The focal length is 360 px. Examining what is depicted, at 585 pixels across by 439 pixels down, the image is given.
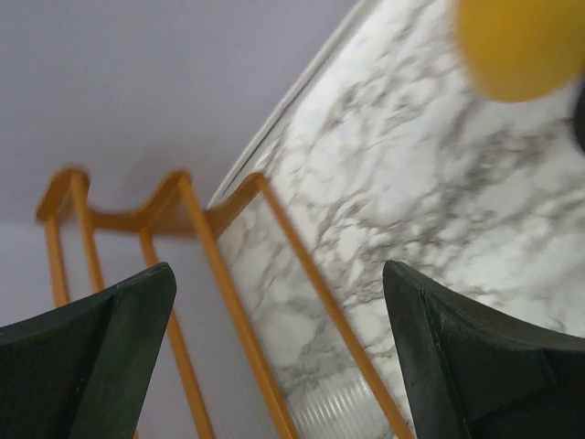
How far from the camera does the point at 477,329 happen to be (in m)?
0.077

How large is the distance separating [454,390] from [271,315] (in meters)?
0.533

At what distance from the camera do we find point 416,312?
0.111 meters

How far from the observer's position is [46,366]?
0.234 feet

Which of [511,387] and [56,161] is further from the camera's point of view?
[56,161]

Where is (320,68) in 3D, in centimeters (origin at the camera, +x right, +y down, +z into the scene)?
(4.2, -26.8, 61.4)

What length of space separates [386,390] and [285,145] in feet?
1.363

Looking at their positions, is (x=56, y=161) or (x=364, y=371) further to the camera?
(x=56, y=161)

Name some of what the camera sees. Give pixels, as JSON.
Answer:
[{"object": "blurred yellow glass", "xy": [521, 46]}]

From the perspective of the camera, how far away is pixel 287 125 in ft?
2.088

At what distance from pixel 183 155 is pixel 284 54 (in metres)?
0.245

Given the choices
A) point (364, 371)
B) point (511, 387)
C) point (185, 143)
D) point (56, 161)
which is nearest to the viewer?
point (511, 387)

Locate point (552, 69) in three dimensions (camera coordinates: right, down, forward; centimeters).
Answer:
(16.2, -9.7, 22.3)

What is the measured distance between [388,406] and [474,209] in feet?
0.855

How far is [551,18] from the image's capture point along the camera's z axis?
0.191 m

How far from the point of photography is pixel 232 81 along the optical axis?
0.577 m

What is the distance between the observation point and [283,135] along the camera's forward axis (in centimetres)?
64.0

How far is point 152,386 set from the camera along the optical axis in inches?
18.69
